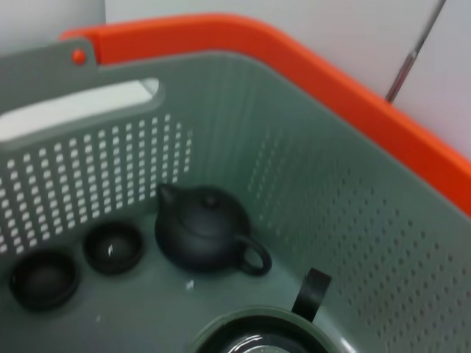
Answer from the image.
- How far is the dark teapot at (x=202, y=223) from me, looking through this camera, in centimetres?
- Roughly 35.8 cm.
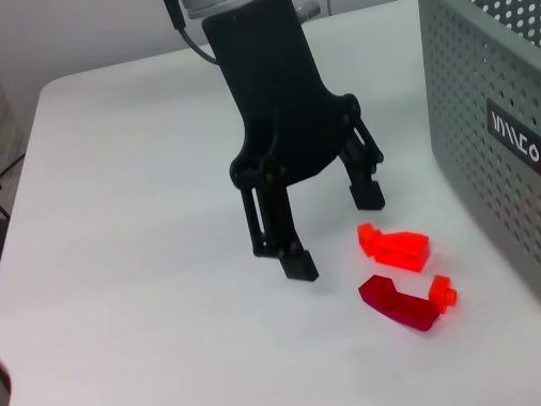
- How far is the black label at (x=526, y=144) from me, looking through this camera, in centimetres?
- Roughly 31.8 cm.
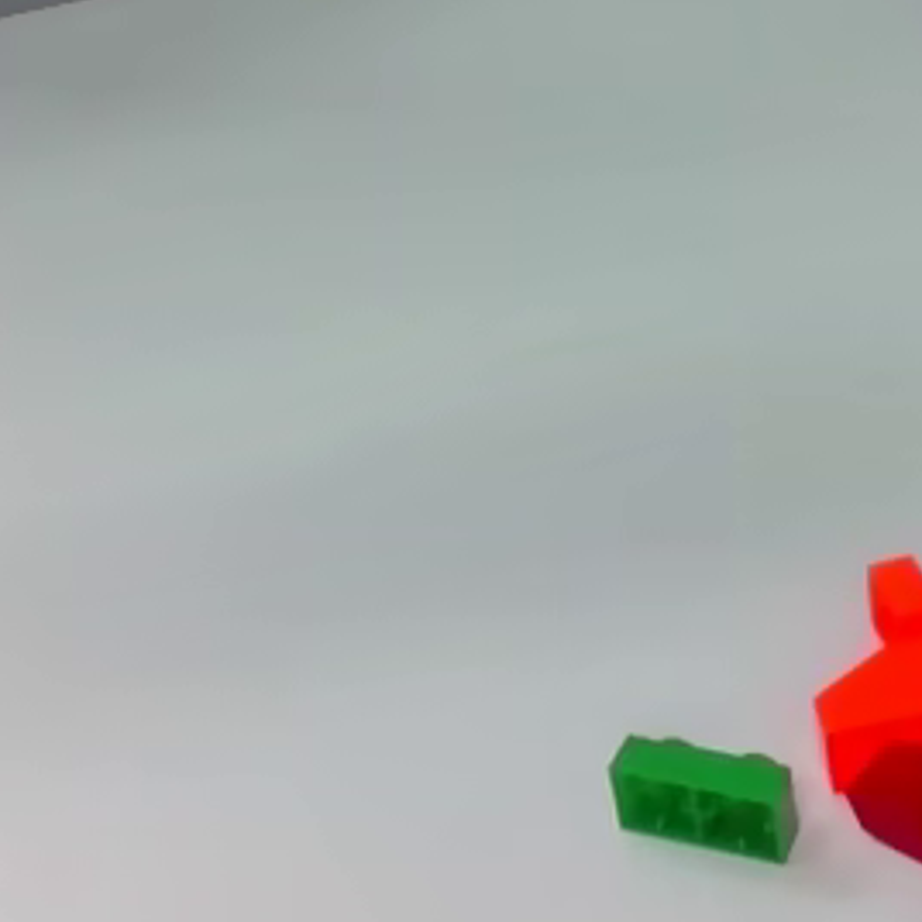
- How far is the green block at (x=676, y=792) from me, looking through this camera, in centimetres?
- Roughly 37.1 cm.
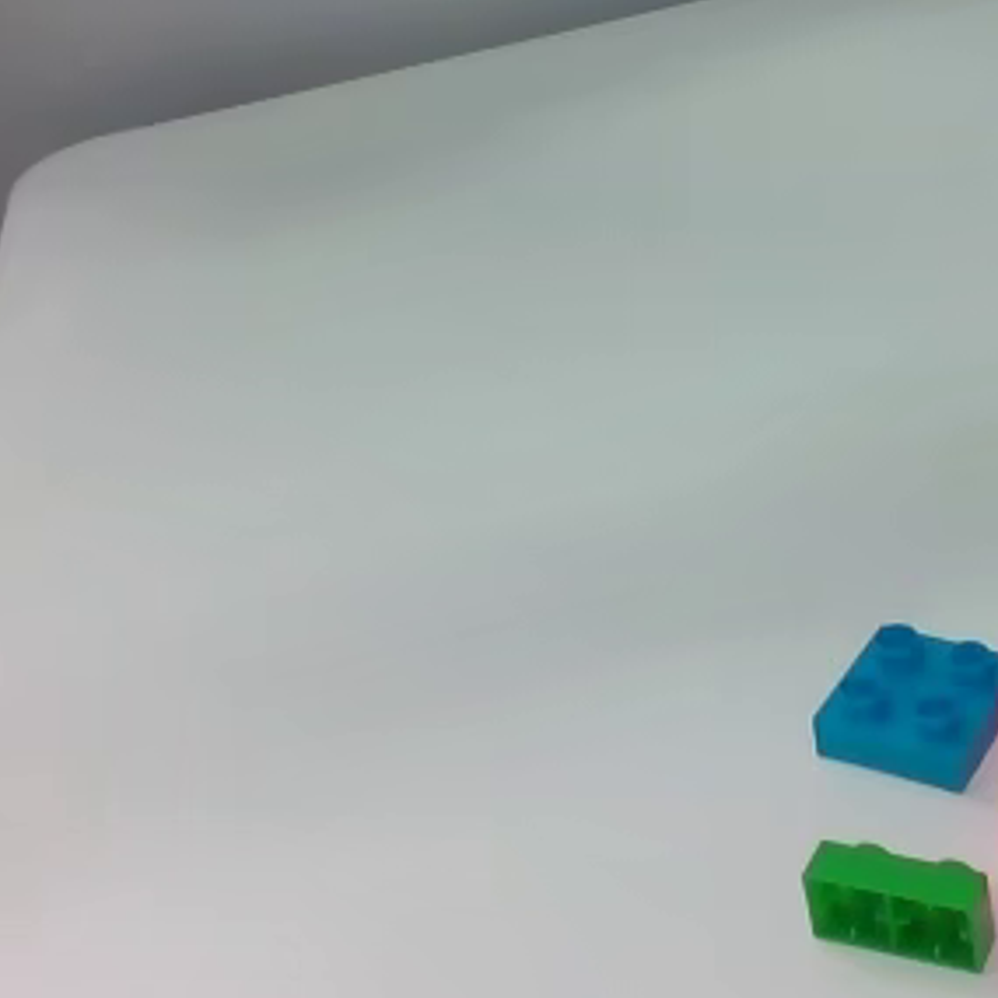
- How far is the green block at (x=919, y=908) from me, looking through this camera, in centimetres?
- Roughly 36.6 cm.
